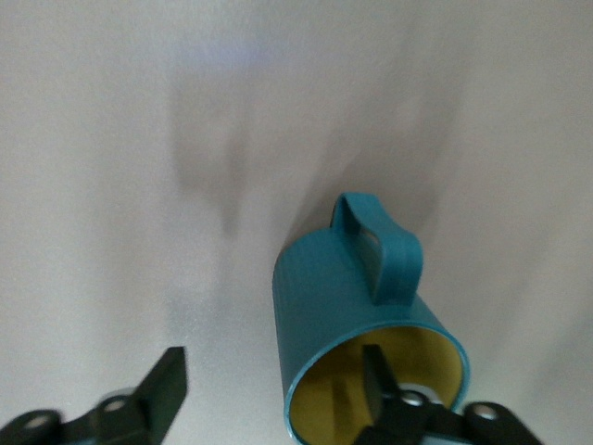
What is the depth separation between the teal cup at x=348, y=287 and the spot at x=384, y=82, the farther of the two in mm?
Around 34 millimeters.
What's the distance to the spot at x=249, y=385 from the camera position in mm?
Around 253 millimeters.
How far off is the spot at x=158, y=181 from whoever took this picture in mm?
Around 189 millimeters.
